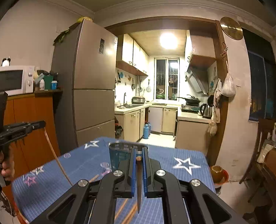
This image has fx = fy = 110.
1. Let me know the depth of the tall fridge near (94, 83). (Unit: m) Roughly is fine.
1.00 m
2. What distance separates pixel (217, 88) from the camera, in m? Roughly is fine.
1.10 m
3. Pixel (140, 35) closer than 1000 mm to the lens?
no
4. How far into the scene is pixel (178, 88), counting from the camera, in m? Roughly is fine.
3.31 m
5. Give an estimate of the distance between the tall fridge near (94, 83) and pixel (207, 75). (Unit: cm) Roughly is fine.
192 cm
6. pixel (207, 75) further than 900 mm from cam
yes
